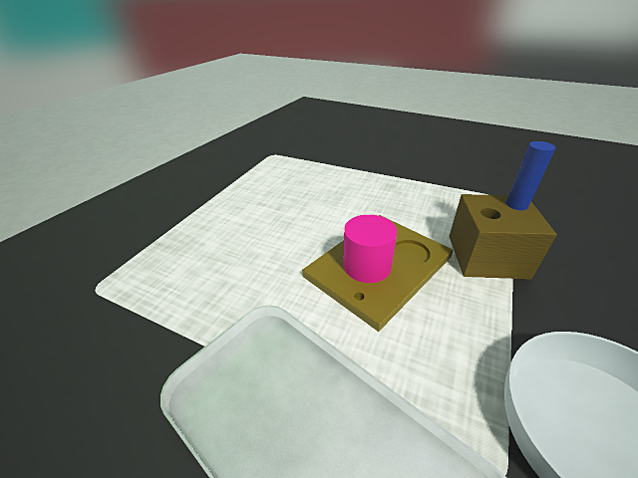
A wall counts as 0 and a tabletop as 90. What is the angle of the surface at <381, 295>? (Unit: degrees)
approximately 90 degrees
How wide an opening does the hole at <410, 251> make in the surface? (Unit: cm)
approximately 4.0 cm
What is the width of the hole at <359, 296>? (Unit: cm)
approximately 0.9 cm
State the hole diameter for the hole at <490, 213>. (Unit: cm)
approximately 1.8 cm
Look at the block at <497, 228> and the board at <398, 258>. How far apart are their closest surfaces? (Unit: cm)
approximately 0.6 cm
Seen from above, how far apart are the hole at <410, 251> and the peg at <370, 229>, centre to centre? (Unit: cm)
approximately 5.2 cm
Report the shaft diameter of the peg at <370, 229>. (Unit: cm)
approximately 4.9 cm
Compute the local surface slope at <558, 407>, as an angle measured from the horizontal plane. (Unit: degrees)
approximately 0 degrees
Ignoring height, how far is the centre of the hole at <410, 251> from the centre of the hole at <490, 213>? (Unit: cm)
approximately 7.0 cm
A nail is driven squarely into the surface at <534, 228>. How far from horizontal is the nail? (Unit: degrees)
approximately 89 degrees
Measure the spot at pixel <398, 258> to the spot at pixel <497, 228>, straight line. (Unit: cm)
approximately 9.7 cm
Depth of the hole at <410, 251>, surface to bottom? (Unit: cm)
approximately 0.5 cm
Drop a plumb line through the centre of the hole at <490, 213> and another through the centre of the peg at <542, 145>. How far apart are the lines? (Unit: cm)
approximately 3.5 cm
